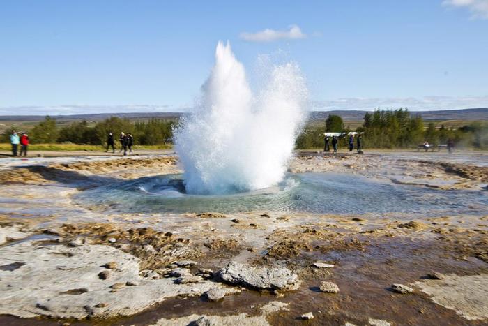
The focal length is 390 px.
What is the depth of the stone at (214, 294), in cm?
445.7
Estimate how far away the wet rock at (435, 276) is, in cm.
510.9
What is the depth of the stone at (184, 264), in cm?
547.7
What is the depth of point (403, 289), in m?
4.656
